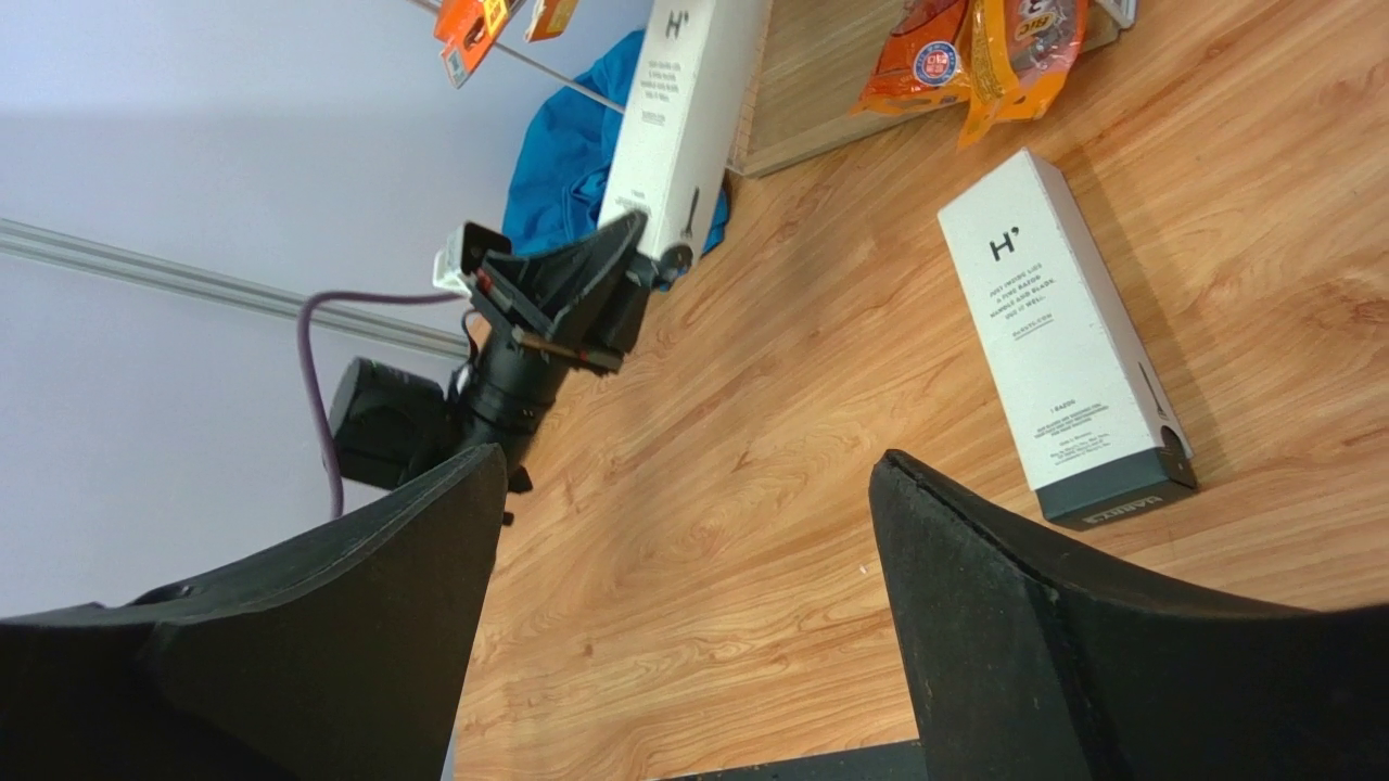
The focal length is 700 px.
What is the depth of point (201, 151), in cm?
81.5
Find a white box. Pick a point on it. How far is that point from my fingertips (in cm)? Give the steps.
Where the fingertips would meet: at (682, 468), depth ≈ 14.9 cm
White box: at (1087, 408), depth ≈ 29.9 cm
Ahead = object depth - fingertip depth = 29.9 - 14.9 = 15.0 cm
Right of the fingertips ≈ 17.4 cm
Down from the fingertips ≈ -0.8 cm
Total distance = √(ahead² + right² + down²) = √(15.0² + 17.4² + (-0.8)²) = 23.0 cm
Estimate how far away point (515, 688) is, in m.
0.76
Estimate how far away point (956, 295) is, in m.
0.41
